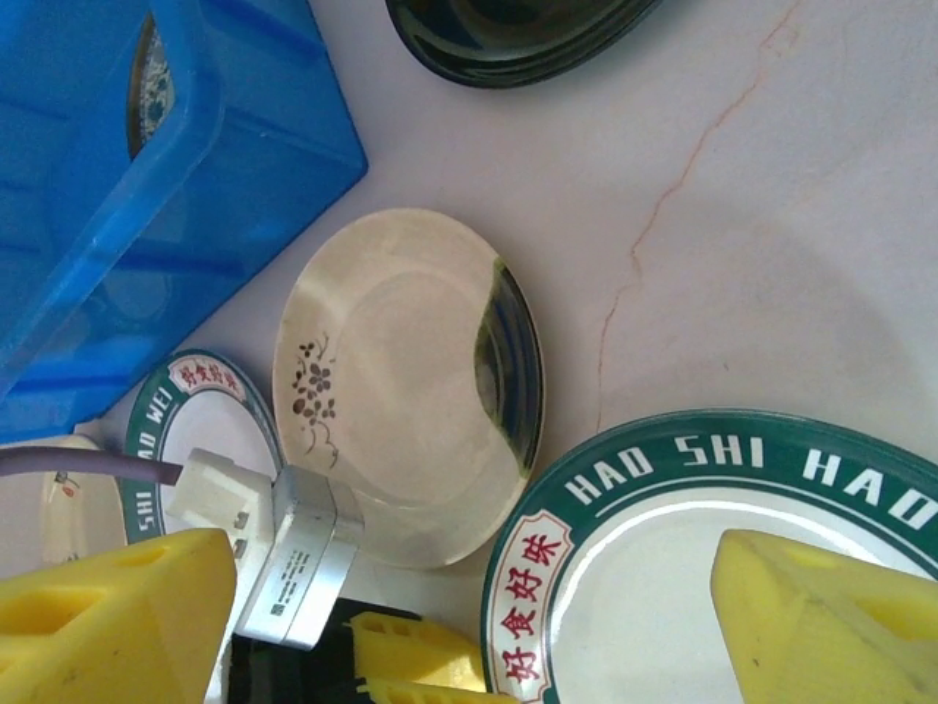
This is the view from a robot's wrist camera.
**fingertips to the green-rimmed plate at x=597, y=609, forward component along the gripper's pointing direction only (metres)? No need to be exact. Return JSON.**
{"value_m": 0.07}

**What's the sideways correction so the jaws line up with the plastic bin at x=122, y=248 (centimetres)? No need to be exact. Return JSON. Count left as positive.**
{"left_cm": 14}

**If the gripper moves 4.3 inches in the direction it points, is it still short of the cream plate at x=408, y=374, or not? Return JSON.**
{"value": true}

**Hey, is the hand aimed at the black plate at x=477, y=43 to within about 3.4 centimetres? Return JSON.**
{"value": false}

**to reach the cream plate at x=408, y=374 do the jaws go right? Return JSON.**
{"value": false}

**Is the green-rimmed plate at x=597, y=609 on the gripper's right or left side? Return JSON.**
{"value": "right"}

